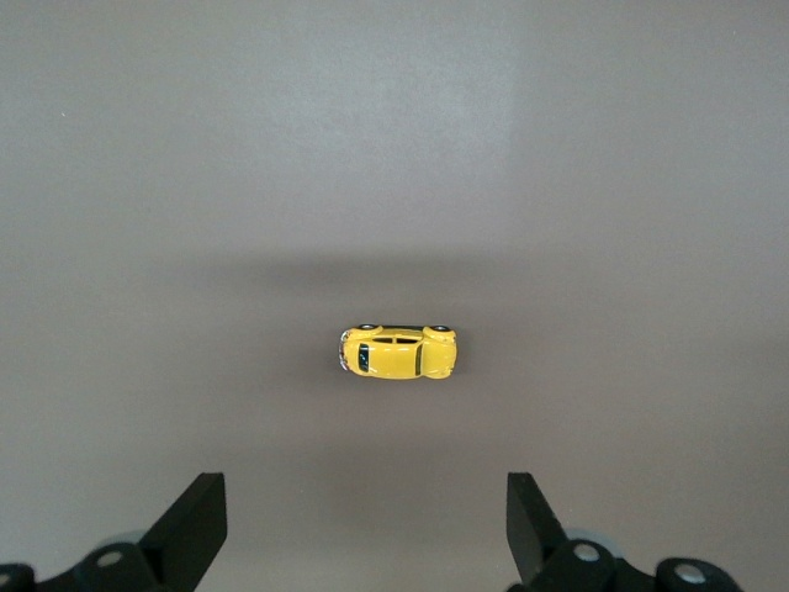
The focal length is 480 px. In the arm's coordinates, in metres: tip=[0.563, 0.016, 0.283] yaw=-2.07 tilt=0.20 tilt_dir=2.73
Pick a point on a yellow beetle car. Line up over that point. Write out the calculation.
Yellow beetle car: pixel (398, 353)
Going straight down, the gripper lands at: (380, 281)
Error right in the image ~ 0.014 m
Error up in the image ~ -0.056 m
Image right, in the arm's axes = (cos(yaw), sin(yaw)) = (cos(-2.07), sin(-2.07)) = (-0.479, -0.878)
Image up, in the arm's axes = (-sin(yaw), cos(yaw)) = (0.878, -0.479)
Move = error right * image right + error up * image up = 0.014 * (-0.479, -0.878) + (-0.056) * (0.878, -0.479) = (-0.056, 0.015) m
Target = tip + move = (0.563, 0.016) + (-0.056, 0.015) = (0.507, 0.031) m
Distance to move = sqrt((-0.056)**2 + 0.015**2) = 0.058 m
Lined up before moving (within 0.02 m)? 0.058 >= 0.02, so no
